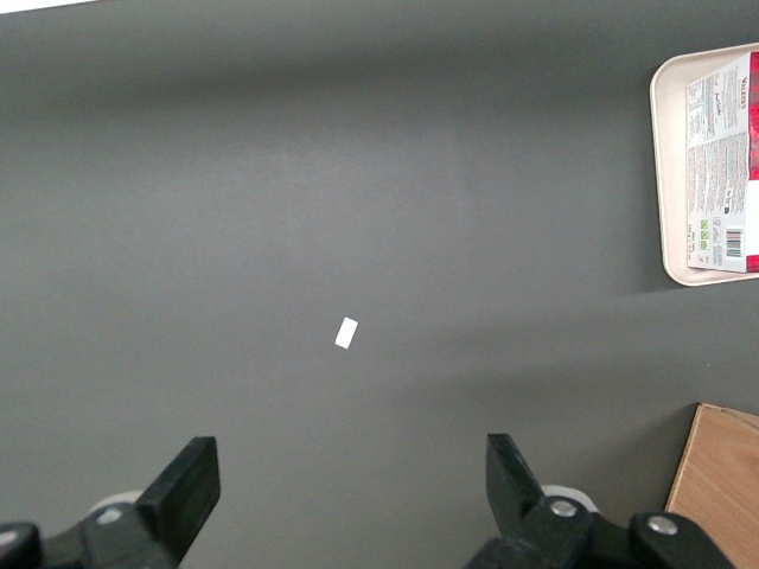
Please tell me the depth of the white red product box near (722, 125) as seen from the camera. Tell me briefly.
It's 465 millimetres away.
